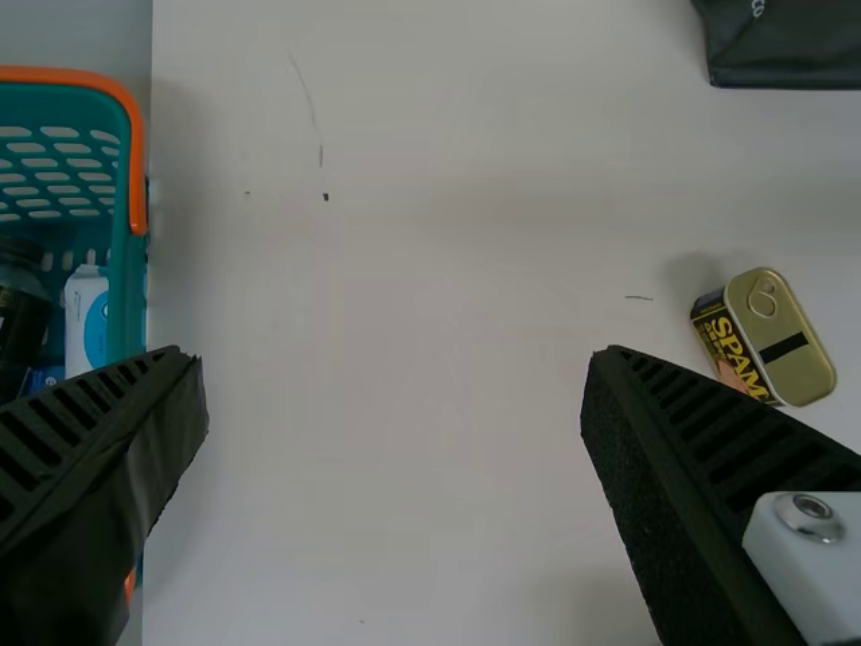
more remote of the white package at pixel column 86, row 320 and the tin at pixel column 780, row 337: The white package.
the tin at pixel column 780, row 337 estimated length: 9.8 cm.
